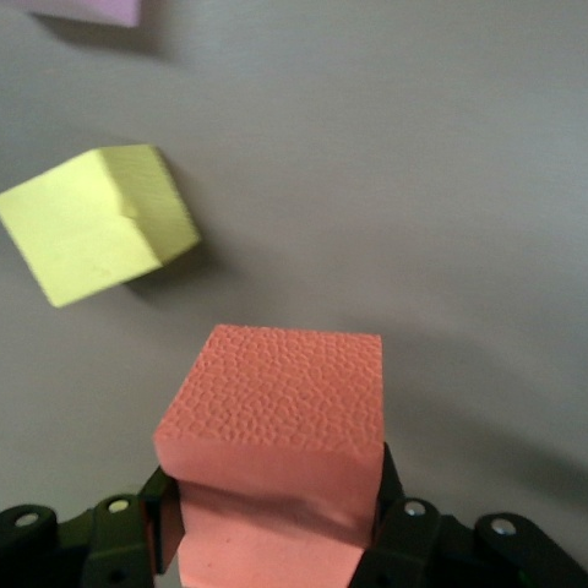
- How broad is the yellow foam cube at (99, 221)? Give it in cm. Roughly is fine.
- 6cm, roughly.
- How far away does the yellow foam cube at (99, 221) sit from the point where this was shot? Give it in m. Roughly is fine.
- It's roughly 0.22m from the lens.
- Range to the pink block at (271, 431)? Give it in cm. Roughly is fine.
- Approximately 12cm.
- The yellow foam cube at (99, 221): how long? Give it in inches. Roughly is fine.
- 3in end to end.
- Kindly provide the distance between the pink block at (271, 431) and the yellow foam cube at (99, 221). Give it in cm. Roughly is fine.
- I'd say 15cm.
